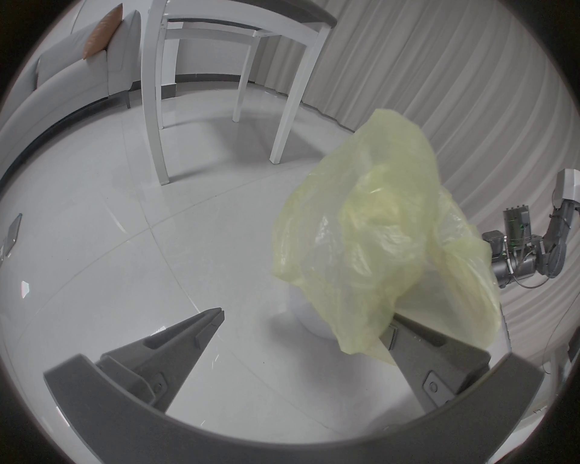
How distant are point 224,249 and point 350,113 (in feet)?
4.84

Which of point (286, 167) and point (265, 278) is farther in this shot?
point (286, 167)

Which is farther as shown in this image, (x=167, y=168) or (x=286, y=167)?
(x=286, y=167)

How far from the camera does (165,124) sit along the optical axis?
459 millimetres

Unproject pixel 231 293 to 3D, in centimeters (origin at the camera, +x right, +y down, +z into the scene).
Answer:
(-9.7, 10.0, 24.3)

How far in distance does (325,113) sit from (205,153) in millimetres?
1318

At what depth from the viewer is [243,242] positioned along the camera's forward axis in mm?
302

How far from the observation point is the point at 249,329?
0.22 meters

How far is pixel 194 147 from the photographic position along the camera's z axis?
418 millimetres

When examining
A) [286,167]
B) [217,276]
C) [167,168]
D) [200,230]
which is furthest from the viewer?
[286,167]

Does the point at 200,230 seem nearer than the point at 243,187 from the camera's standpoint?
Yes

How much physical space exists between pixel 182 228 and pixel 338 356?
38.2 cm

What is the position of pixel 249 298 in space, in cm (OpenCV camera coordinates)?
(-6.8, 11.0, 24.8)

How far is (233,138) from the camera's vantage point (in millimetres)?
516

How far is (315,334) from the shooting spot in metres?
0.25

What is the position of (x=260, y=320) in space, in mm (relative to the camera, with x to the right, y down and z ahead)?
(-48, 142, 233)

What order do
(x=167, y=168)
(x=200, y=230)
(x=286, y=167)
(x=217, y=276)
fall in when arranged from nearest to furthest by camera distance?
(x=217, y=276) → (x=200, y=230) → (x=167, y=168) → (x=286, y=167)

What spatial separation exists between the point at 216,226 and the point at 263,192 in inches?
6.16

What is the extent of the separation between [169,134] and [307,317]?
718 mm

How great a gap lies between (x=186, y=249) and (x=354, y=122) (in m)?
1.54

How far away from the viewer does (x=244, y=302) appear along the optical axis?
0.793 feet

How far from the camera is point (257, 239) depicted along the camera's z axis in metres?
0.32

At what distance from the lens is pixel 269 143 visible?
0.57 meters
